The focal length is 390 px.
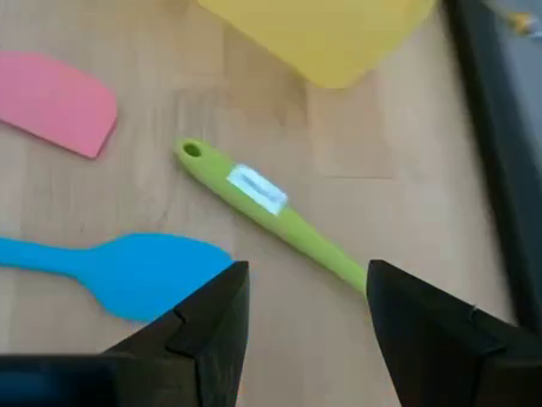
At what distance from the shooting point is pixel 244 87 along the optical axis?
211mm

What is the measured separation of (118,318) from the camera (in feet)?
0.53

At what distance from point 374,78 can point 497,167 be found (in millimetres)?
93

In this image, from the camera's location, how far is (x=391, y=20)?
0.557ft

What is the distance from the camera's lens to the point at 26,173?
169 millimetres

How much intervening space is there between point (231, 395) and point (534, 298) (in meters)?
0.20

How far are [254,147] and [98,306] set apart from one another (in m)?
0.10

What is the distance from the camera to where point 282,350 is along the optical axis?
6.86 inches

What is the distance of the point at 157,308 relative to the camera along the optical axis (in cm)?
16.3

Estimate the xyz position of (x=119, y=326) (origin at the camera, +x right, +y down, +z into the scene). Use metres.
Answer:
(-0.064, 0.052, 0.160)

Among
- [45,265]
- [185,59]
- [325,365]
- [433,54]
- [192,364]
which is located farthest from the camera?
[433,54]

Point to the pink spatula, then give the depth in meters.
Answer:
(18, 90), 0.176 meters

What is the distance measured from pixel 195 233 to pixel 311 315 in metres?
0.07

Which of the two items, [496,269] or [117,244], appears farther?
[496,269]

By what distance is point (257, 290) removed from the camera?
179 mm

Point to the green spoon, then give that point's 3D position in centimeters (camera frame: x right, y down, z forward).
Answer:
(268, 202), at (-0.1, 0.0, 17.9)

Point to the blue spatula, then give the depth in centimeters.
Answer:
[66, 261], 15.8 centimeters

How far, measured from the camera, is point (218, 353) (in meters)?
0.07

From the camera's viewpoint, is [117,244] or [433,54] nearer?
[117,244]

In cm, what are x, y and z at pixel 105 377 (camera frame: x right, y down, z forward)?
(-1.5, 1.6, 3.4)
